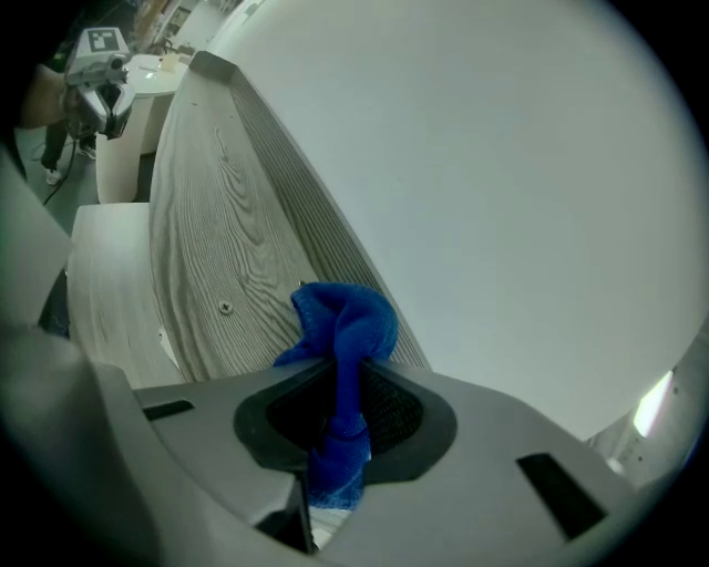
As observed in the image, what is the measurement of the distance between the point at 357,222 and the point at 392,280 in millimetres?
69

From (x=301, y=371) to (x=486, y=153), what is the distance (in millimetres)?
211

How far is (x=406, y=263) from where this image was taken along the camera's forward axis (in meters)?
0.15

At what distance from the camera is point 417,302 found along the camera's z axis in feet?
0.50

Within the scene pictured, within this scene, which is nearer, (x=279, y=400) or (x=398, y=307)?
(x=279, y=400)

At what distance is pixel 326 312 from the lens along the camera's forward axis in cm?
11.4

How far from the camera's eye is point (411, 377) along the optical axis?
77mm

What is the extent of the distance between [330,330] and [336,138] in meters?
0.20

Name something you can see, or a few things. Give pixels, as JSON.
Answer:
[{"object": "cloth", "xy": [346, 326]}]

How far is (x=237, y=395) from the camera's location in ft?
0.17

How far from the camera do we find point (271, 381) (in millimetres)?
67

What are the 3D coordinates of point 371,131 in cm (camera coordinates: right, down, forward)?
(2.1, -15.0, 13.9)

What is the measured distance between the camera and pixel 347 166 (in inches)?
6.22

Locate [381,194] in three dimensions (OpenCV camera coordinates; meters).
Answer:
(0.029, -0.079, 0.148)

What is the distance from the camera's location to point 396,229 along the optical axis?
0.491ft

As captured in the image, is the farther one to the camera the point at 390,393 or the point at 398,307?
the point at 398,307

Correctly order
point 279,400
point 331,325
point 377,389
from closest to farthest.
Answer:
point 279,400 < point 377,389 < point 331,325

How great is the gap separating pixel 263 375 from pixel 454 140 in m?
0.22
